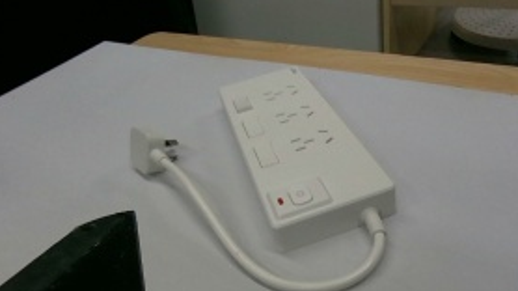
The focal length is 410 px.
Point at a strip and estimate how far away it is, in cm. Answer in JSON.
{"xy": [300, 157], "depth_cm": 30.1}
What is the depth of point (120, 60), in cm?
58.0
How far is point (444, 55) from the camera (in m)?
1.750
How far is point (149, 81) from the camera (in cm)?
51.2
